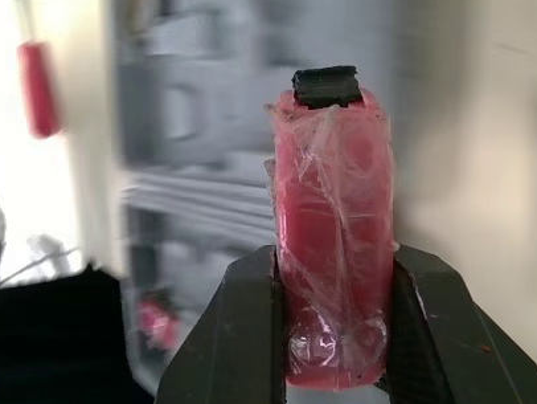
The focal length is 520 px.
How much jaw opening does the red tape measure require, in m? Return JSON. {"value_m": 0.018}
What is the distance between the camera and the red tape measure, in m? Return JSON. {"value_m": 0.077}
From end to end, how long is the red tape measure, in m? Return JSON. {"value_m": 0.051}
